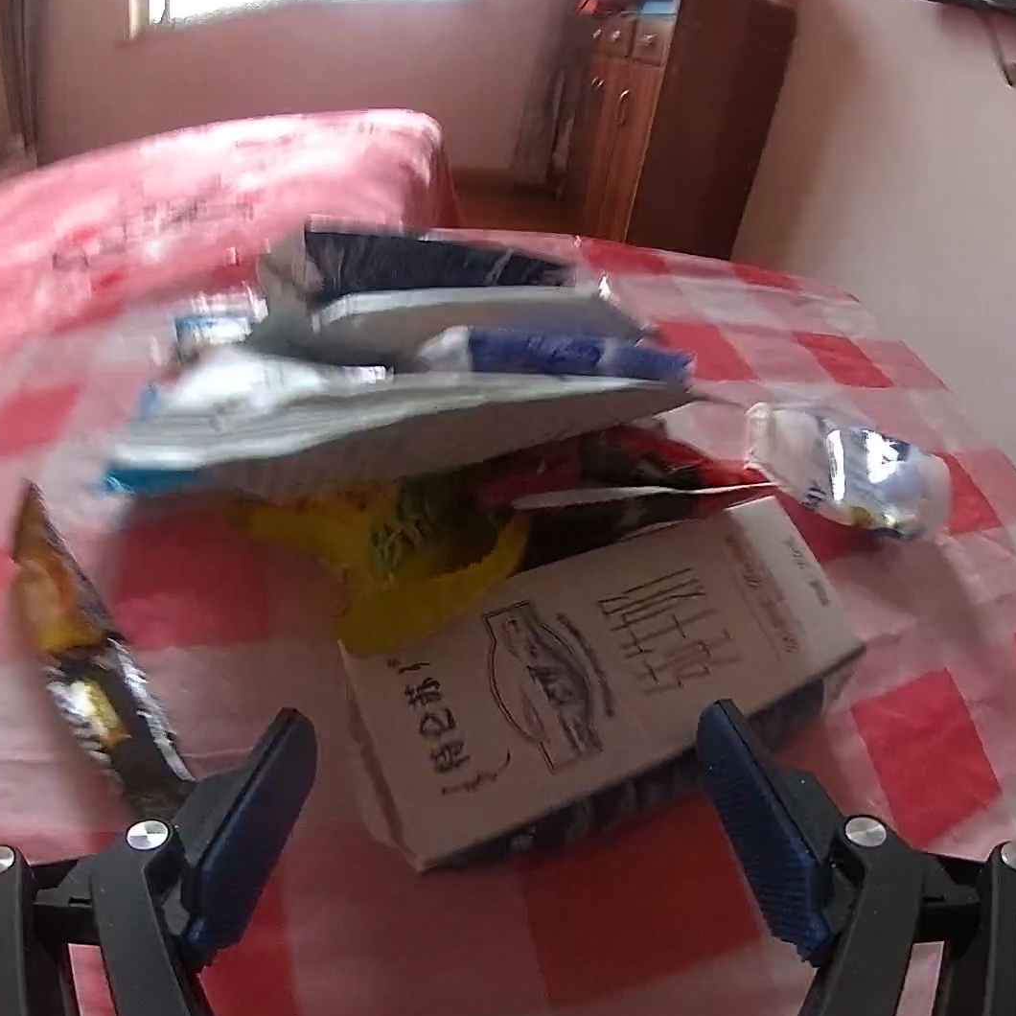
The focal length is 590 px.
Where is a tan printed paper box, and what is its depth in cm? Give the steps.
Pixel: (601, 662)
Endpoints: (542, 566), (635, 778)
Apparent size = sqrt((635 - 542)^2 + (778 - 566)^2) = 232 px
True size: about 5.3 cm
Distance = focal length * true size / apparent size = 590 * 5.3 / 232 = 13.5 cm
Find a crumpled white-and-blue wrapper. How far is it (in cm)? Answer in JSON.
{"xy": [850, 471], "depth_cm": 20.5}
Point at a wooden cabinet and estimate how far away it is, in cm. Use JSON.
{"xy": [668, 116], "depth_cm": 106.3}
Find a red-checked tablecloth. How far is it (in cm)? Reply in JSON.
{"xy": [591, 988], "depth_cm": 11.0}
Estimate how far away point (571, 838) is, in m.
0.12
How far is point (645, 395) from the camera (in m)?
0.13
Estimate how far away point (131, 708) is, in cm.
13.2
